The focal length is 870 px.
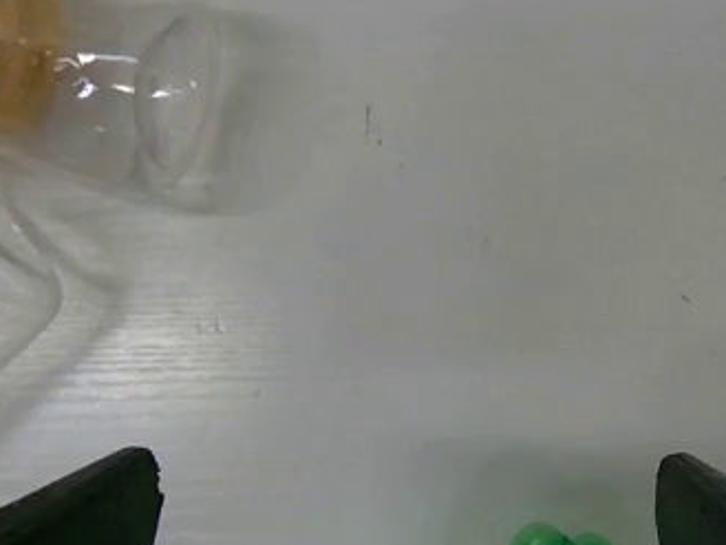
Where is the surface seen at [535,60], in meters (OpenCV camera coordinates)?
(0.058, -0.070, 0.293)

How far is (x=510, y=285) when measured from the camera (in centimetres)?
28.4

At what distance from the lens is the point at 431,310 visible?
28.5 centimetres

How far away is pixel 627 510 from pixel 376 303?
0.107 metres

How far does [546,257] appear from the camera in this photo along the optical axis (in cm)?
28.5

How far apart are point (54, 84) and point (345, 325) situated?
0.381 feet

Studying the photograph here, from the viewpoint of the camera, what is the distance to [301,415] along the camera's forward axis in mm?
283

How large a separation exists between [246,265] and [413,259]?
0.055 meters

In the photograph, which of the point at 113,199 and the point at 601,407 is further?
the point at 113,199

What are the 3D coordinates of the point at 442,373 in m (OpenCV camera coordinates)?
(0.026, 0.034, 0.282)

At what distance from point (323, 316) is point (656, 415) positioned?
114mm

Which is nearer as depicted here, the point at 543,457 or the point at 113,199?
the point at 543,457

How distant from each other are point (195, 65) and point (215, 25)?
1.7 centimetres

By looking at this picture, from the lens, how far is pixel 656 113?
28.8 cm

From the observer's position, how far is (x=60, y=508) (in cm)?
11.3

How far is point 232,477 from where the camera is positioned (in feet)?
0.926

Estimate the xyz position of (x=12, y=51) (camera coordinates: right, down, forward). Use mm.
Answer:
(-101, -63, 268)

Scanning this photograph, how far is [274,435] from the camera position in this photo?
28.3cm

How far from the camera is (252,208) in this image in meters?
0.293

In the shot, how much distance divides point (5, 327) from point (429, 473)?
14.7 centimetres
